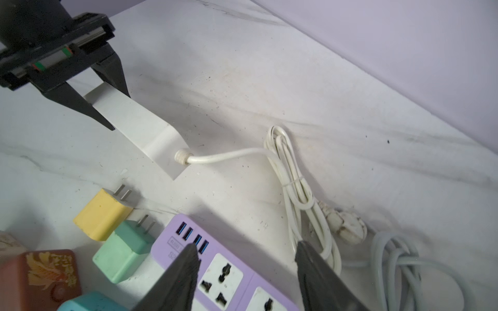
Of the gripper's left or right sides in the wrist camera view, which one lacks the purple socket block seen at (170, 243)? -> Right.
Which one, the purple socket block seen at (170, 243) or the brown cube adapter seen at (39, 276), is not the leftmost of the two? -> The purple socket block.
If this photo were mirrored horizontally, would the brown cube adapter appear to the left or right of the green plug seen at (125, 249)? -> Right.
Would turning the camera right reduce the error in centring the green plug seen at (125, 249)? -> No.
In a y-up frame laid over the photo, is the y component of the offset vector from the yellow plug seen at (104, 213) toward the brown cube adapter negative or positive? -> Negative.
